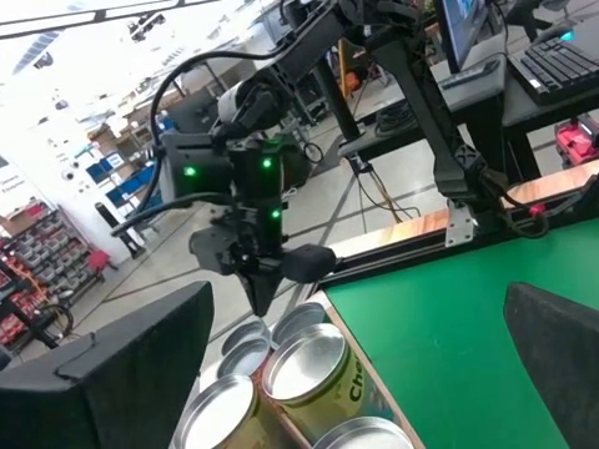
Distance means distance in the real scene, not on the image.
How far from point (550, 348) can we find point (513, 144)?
1.055 metres

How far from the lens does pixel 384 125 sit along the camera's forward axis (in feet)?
3.878

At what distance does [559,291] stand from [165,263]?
486.7cm

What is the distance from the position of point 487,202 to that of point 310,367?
1.652 feet

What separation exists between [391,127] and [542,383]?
3.703 feet

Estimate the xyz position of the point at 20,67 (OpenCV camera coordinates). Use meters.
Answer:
(-3.314, -1.865, 5.002)

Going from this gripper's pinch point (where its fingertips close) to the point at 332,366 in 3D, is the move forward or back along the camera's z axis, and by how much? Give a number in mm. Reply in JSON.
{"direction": "forward", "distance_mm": 154}

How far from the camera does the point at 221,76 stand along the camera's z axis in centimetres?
512.1

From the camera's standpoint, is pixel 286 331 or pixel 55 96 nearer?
pixel 286 331

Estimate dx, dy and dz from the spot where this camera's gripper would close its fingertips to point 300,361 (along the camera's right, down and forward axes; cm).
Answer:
(-1.6, 7.8, 18.1)

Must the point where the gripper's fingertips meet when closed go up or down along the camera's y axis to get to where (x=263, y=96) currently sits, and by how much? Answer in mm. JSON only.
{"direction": "up", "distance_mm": 156}

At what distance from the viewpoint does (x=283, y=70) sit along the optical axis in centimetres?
46.1

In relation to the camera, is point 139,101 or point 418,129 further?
point 139,101

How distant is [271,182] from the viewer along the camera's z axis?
1.487ft

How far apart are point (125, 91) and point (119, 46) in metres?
0.539

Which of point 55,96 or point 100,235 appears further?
point 100,235

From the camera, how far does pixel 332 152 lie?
487.1 centimetres

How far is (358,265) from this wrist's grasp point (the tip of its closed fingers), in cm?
76.0

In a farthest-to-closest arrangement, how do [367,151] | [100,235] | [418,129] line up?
1. [100,235]
2. [367,151]
3. [418,129]

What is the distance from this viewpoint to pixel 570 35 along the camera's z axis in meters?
1.113

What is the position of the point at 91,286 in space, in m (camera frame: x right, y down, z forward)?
(-2.840, 0.850, 5.691)

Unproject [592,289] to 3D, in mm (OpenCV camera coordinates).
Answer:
(374, 84, 489)

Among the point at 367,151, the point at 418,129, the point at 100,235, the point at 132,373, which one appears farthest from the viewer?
the point at 100,235

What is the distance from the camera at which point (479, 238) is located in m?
0.680

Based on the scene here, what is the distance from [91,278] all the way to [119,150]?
5.837ft

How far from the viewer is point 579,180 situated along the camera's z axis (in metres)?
0.673

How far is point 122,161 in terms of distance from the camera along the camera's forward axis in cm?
562.7
